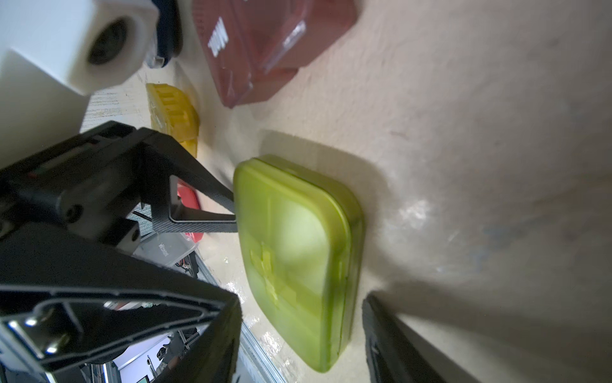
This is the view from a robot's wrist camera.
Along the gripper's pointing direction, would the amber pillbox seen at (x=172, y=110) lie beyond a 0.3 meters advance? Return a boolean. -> False
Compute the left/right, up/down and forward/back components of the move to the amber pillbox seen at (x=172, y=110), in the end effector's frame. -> Using the gripper's own axes, the move from the fingertips to the amber pillbox seen at (x=172, y=110) is 100 millimeters to the left, 65 millimeters up and 108 millimeters forward.
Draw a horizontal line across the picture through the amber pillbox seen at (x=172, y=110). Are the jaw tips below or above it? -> The jaw tips appear below the amber pillbox seen at (x=172, y=110) in the picture.
